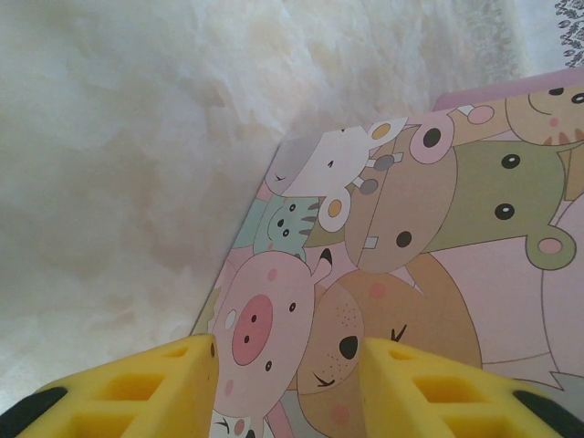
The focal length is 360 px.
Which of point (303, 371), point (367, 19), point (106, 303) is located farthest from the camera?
point (367, 19)

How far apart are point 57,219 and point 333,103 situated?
0.175 metres

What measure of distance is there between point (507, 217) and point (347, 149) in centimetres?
7.8

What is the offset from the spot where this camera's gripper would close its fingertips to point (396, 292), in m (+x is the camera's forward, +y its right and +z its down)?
(0.020, 0.034, -0.012)

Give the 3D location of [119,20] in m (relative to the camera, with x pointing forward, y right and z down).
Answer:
(0.142, -0.067, -0.081)

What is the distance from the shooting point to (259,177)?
0.195 m

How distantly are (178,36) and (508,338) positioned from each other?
0.553 feet

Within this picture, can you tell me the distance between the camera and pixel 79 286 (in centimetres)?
13.5

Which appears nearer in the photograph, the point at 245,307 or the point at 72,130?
the point at 72,130

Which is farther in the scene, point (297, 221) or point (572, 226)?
point (297, 221)

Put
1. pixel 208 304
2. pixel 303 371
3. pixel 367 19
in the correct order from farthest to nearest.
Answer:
pixel 367 19 > pixel 208 304 > pixel 303 371

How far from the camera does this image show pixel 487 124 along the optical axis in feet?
0.396

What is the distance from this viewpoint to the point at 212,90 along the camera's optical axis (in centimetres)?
17.3

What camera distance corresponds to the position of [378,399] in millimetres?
77

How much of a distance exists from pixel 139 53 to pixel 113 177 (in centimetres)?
5.3

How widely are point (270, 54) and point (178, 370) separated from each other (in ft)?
0.579

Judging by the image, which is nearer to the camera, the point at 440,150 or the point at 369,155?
the point at 440,150

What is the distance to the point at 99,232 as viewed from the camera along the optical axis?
0.140 meters

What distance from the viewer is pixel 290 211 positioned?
0.549ft

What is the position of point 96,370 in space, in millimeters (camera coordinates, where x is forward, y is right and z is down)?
(71, -38, 30)

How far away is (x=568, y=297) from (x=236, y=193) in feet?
0.460

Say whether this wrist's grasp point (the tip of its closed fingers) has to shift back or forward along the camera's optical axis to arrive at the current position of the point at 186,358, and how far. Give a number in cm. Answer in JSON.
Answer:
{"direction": "back", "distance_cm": 1.8}

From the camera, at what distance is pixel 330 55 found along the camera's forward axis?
232mm

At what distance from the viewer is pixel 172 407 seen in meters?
0.061

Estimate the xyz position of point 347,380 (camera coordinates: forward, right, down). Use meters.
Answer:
(0.110, 0.019, 0.049)

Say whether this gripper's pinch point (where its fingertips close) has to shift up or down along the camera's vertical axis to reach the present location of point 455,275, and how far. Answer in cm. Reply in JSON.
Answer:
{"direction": "up", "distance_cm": 1.9}

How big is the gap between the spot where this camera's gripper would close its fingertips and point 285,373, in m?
0.037
